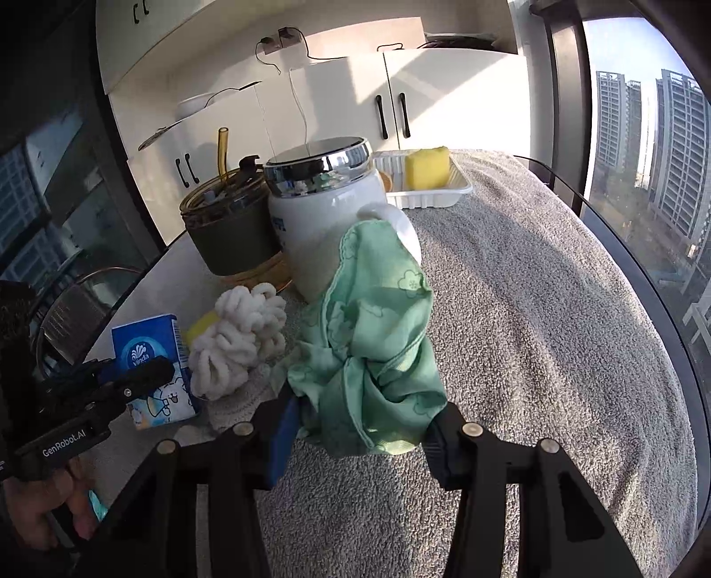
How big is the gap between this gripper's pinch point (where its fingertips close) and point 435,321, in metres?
0.089

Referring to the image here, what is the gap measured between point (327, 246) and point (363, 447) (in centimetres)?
12.4

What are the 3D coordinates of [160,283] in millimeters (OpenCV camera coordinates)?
(-291, -37, 328)

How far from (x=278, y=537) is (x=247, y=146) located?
0.943 metres

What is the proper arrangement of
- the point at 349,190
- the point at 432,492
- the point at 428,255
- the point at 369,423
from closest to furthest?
the point at 369,423 → the point at 432,492 → the point at 349,190 → the point at 428,255

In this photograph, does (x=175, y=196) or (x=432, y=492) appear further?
(x=175, y=196)

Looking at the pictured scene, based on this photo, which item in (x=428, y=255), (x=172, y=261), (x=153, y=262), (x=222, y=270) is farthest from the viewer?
(x=153, y=262)

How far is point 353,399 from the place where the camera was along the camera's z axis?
0.090 m

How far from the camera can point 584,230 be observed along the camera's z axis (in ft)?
0.791

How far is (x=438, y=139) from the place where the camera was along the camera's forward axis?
24.20 inches

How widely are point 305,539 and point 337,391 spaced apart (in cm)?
9.4

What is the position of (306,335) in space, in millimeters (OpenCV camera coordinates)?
(-20, 11, 107)

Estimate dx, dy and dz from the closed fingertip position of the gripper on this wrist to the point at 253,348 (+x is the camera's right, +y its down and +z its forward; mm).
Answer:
(-56, -15, 7)

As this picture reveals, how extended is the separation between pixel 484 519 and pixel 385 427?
0.165 feet

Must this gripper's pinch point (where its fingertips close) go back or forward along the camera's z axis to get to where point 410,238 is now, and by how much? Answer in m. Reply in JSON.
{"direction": "forward", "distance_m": 0.027}

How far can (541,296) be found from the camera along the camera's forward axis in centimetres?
18.7

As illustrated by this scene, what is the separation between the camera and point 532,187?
1.130 ft

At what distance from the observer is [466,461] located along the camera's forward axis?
0.067 m

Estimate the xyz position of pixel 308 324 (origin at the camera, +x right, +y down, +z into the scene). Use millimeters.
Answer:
(-19, 6, 108)

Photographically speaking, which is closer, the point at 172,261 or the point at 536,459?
the point at 536,459

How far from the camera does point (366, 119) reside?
24.23 inches

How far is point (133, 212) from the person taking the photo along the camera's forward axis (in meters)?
0.918

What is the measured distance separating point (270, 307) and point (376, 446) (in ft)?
0.310

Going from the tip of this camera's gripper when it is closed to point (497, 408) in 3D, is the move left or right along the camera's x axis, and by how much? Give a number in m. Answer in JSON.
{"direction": "right", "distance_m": 0.080}

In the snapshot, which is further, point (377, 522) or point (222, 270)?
point (222, 270)

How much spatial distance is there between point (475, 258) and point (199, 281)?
1.037 feet

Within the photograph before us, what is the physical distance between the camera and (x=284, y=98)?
592 mm
